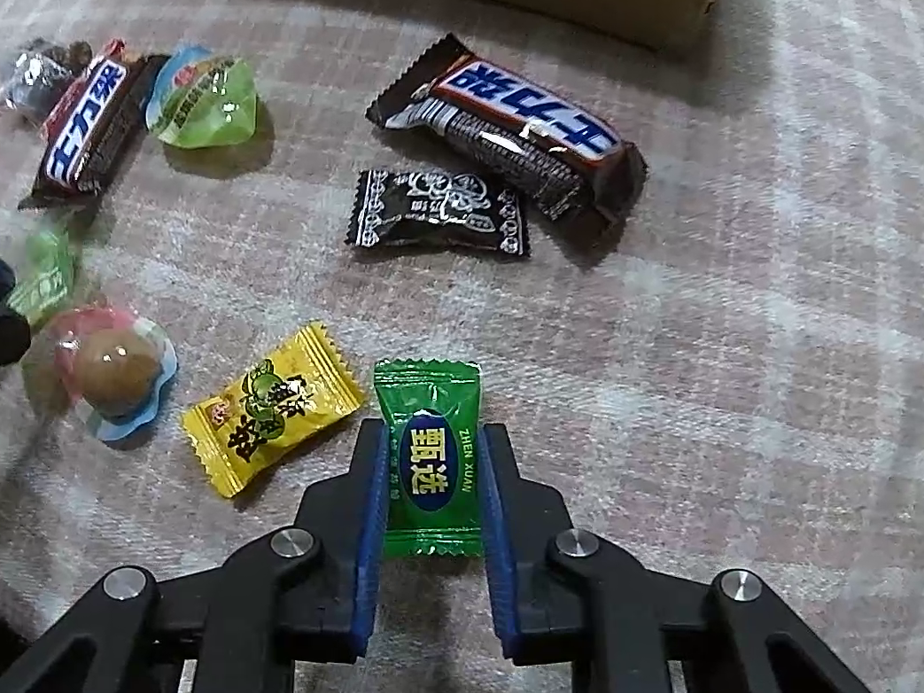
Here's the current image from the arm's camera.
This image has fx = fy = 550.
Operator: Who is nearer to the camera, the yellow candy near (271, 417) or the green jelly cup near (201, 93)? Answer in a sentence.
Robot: Of the yellow candy near (271, 417) and the green jelly cup near (201, 93), the shallower in depth is the yellow candy.
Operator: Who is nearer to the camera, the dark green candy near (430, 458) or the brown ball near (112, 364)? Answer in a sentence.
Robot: Of the dark green candy near (430, 458) and the brown ball near (112, 364), the shallower in depth is the dark green candy.
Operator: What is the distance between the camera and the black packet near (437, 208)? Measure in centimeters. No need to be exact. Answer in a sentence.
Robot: The camera sees the black packet near (437, 208) at a depth of 15 centimeters.
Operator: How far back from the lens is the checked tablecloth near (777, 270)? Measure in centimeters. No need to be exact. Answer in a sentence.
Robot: Measured from the camera, the checked tablecloth near (777, 270) is 14 centimeters away.
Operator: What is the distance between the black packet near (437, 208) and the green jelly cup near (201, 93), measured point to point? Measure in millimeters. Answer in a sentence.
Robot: From the black packet near (437, 208) to the green jelly cup near (201, 93) it is 90 millimeters.
